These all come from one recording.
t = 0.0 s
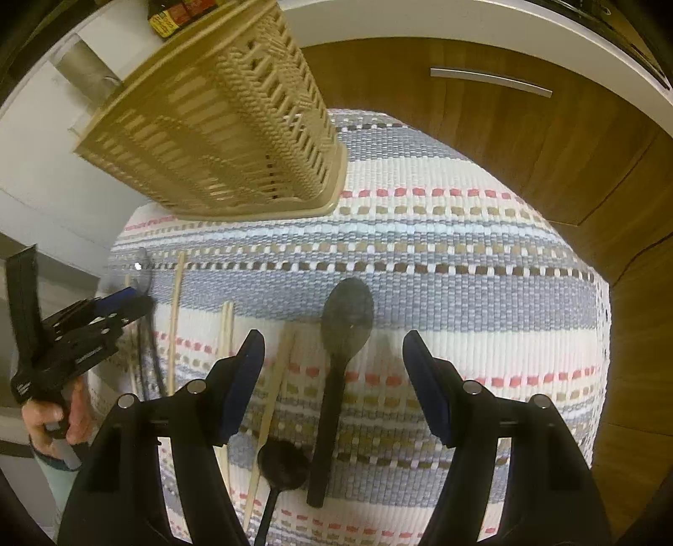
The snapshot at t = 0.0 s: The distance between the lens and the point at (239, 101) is 81mm.
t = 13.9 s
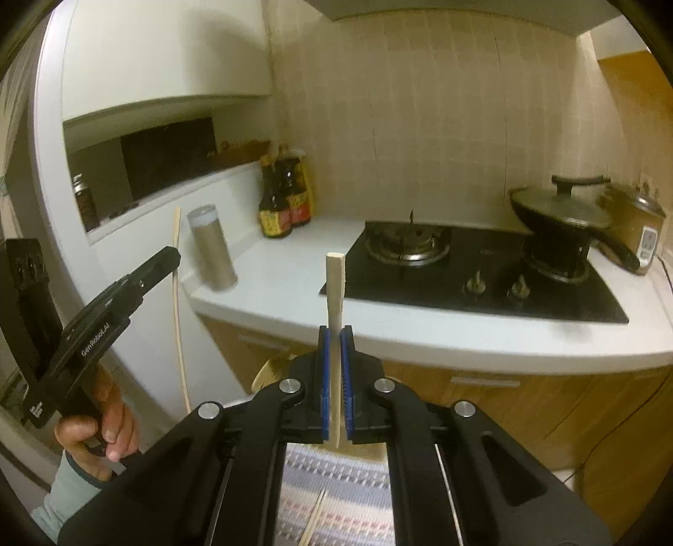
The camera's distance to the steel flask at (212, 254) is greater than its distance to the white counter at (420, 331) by 129mm.
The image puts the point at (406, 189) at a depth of 819mm.
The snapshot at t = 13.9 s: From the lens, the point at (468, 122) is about 624mm away.
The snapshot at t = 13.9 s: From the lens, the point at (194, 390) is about 600mm away.
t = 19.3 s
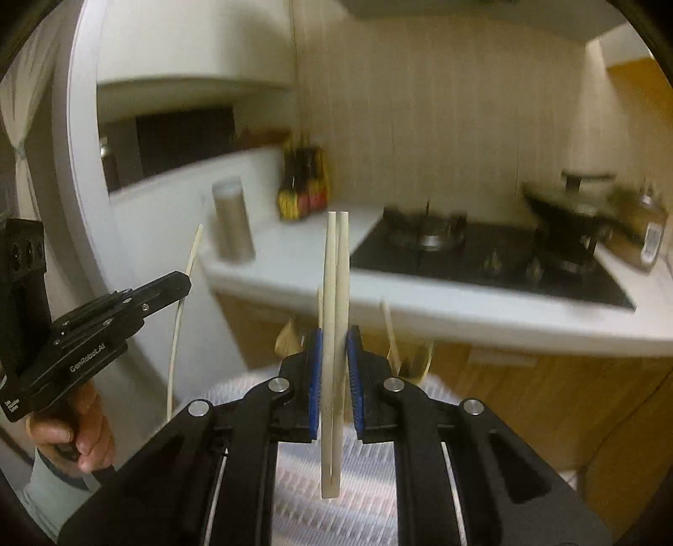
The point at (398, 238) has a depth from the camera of 612mm.
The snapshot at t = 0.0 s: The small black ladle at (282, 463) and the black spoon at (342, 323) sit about 105mm from each other.
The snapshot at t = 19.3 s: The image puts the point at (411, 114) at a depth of 720mm.
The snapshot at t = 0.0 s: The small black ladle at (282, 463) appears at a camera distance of 135mm.
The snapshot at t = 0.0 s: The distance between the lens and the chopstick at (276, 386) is 155mm.
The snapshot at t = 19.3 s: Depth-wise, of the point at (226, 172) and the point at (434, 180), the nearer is the point at (226, 172).
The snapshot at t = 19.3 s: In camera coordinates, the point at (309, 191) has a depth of 798mm.
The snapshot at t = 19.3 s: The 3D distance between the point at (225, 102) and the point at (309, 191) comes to 543mm.
